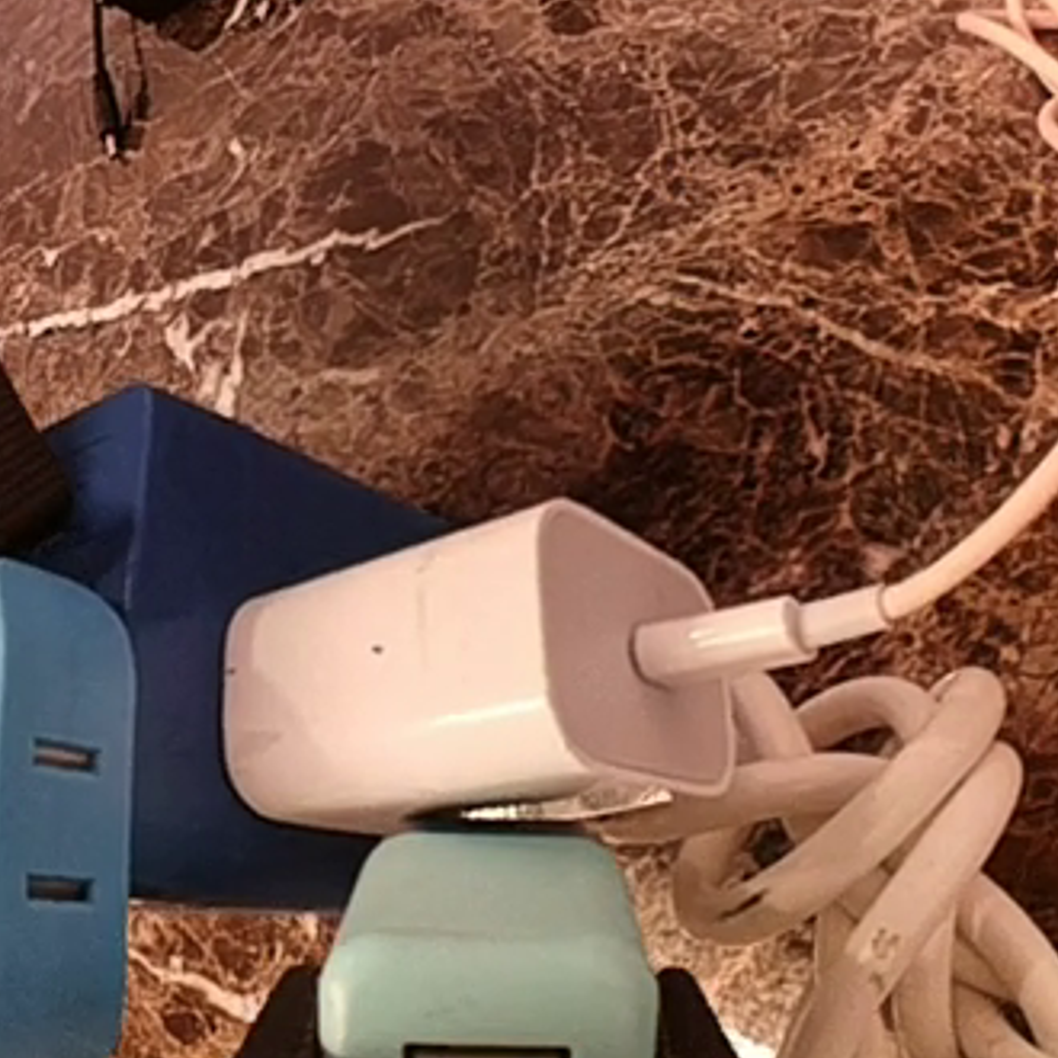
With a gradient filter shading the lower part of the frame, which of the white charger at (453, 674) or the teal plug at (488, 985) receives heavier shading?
the teal plug

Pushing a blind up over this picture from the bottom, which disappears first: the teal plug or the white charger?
the teal plug

